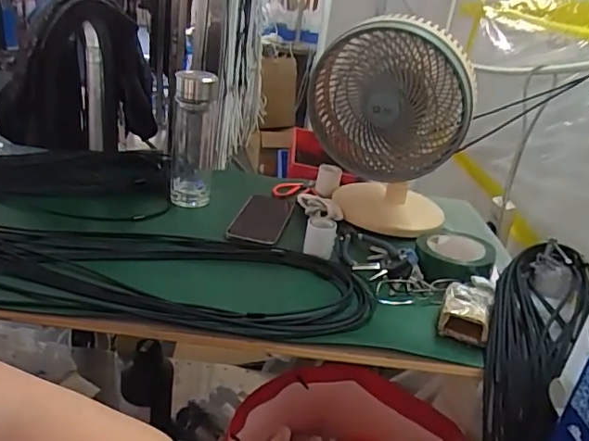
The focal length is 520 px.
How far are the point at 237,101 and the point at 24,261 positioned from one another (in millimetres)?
1109

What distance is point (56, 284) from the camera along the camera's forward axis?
1.931 feet

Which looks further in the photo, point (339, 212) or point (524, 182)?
point (524, 182)

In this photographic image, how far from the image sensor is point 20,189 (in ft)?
2.711

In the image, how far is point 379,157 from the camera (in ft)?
2.616

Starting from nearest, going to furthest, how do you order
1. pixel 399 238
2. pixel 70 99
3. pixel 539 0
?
pixel 399 238, pixel 70 99, pixel 539 0

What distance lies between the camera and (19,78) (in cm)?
97.2

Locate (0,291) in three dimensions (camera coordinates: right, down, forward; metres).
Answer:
(-0.333, 0.080, 0.564)

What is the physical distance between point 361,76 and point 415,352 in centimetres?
40.1

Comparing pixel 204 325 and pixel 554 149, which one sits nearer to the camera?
pixel 204 325

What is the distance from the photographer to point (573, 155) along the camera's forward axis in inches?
38.15

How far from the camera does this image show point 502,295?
637mm

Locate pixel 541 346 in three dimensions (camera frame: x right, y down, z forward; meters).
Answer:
(0.269, 0.138, 0.583)

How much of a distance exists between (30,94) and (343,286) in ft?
2.416

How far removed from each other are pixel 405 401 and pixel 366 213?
0.304m

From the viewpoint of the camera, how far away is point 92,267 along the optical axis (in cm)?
62.9

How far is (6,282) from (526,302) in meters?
0.620

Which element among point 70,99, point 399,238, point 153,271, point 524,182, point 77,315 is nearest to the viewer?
point 77,315

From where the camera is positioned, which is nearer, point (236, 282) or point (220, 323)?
point (220, 323)

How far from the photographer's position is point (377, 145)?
0.820 metres

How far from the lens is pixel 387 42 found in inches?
27.37

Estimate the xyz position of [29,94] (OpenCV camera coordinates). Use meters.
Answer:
(-0.517, -0.245, 0.975)

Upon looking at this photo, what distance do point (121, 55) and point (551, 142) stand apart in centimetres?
90.3
